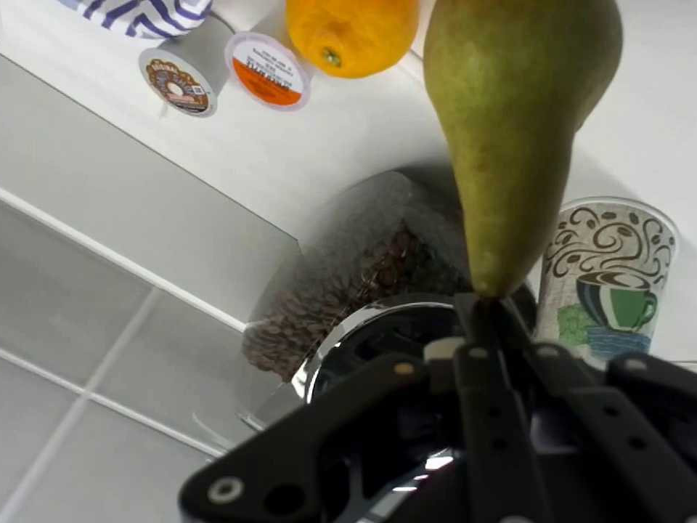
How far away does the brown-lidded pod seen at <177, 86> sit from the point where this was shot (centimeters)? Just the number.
32.7
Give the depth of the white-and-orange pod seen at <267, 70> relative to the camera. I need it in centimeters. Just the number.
29.2
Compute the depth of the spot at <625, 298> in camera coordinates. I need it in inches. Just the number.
11.6
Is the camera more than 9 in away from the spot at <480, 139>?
No
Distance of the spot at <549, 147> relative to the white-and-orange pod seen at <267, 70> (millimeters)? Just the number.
191
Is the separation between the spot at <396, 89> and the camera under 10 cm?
No
